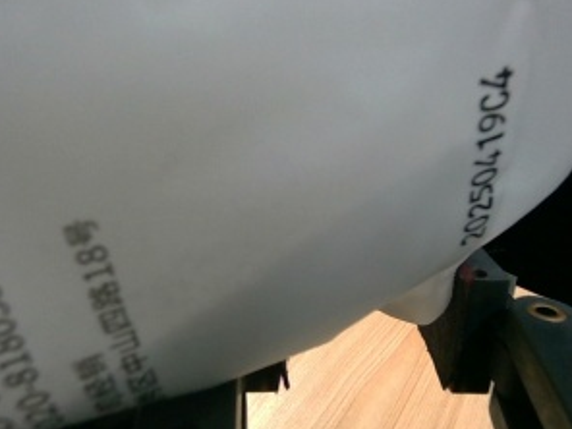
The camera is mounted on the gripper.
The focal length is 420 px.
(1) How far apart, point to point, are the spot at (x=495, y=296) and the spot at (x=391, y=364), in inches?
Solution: approx. 8.0 inches
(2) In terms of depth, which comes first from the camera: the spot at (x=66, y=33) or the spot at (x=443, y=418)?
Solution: the spot at (x=66, y=33)
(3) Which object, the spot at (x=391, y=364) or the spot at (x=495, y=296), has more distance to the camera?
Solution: the spot at (x=391, y=364)
